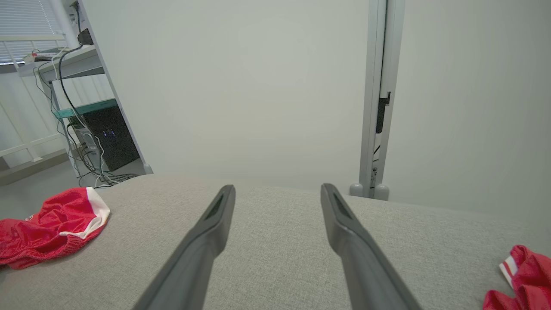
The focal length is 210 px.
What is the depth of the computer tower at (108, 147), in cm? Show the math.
True size ≈ 45.4 cm
Edge pixels: (92, 111), (117, 168)
Size in pixels = √((117 - 92)² + (168 - 111)²) = 62 px
Distance from the camera = focal length · true size / size in pixels = 210 · 45.4 / 62 = 153.8 cm
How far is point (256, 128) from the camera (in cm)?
69.1
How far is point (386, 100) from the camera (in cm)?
52.0
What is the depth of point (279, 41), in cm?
54.5
